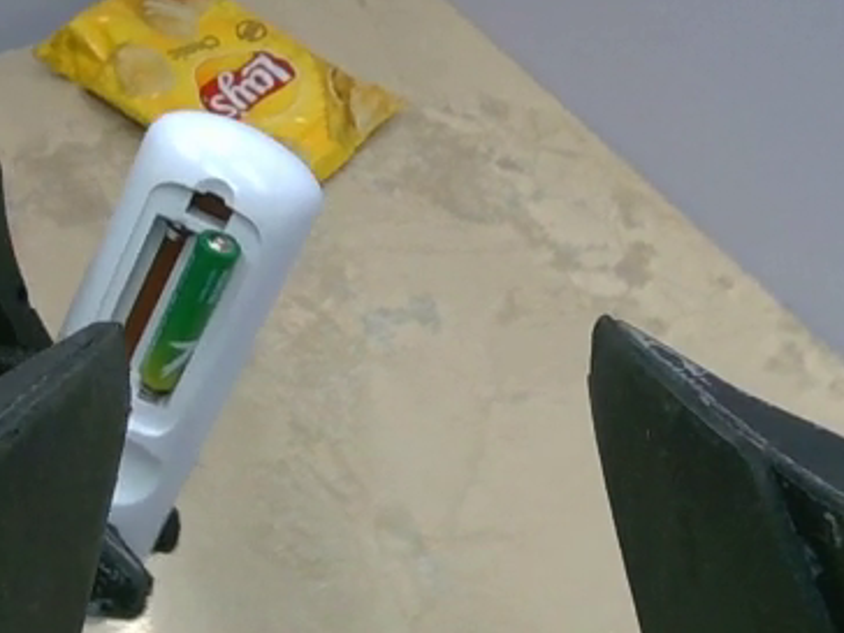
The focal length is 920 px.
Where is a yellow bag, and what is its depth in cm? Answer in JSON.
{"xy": [165, 47], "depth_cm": 68.4}
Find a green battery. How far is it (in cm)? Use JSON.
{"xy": [216, 251], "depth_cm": 20.9}
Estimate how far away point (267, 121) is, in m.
0.66
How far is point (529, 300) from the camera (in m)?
0.63
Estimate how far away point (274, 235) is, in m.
0.21
